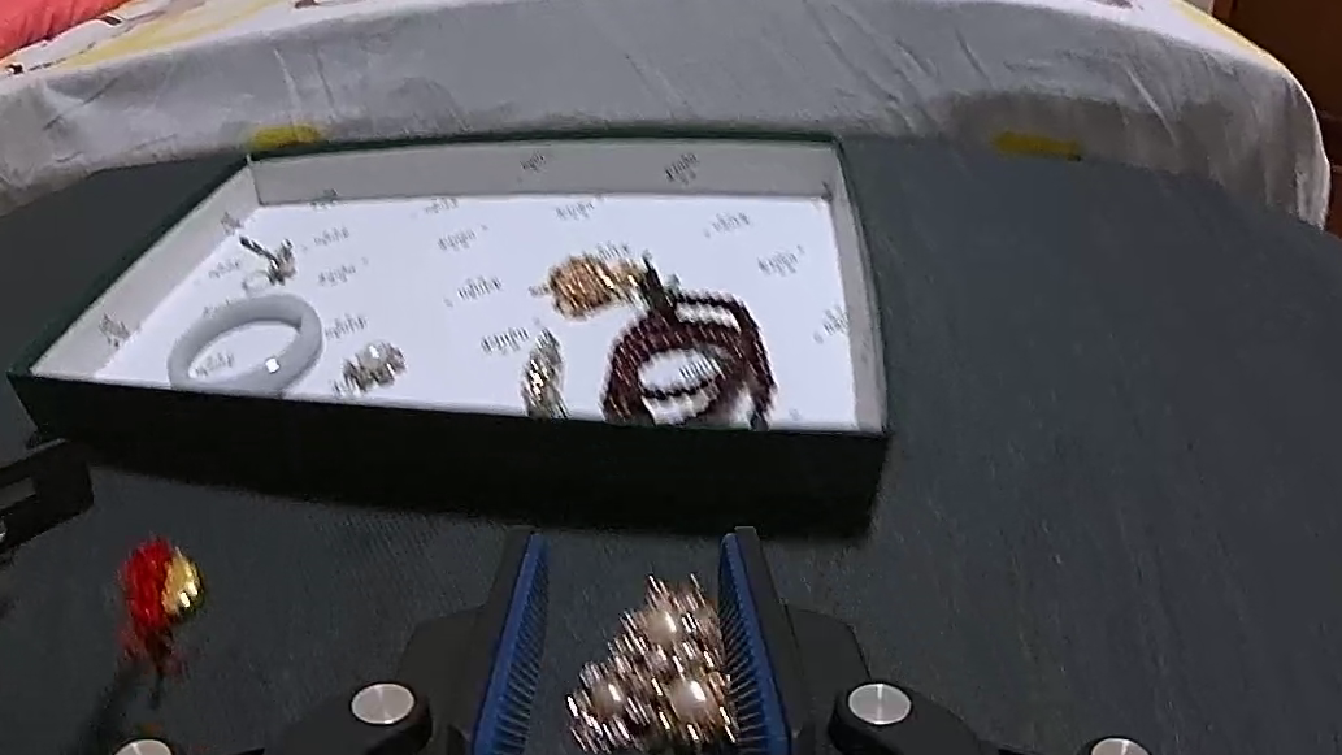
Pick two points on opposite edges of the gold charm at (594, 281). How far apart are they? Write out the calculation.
Physical size ~ 4.2 cm
Edge pixels: (551, 295), (645, 266)
Size in the image = sqrt((645 - 551)**2 + (295 - 266)**2) = 98 px
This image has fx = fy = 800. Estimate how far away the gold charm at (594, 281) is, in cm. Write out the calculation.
Distance = focal length * physical size / size in the image = 800 * 4.2 / 98 = 34.3 cm
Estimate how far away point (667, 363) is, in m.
0.284
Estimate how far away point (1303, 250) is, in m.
0.342
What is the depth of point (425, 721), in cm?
7.6
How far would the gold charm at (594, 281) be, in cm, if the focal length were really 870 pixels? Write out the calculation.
Distance = focal length * physical size / size in the image = 870 * 4.2 / 98 = 37.3 cm
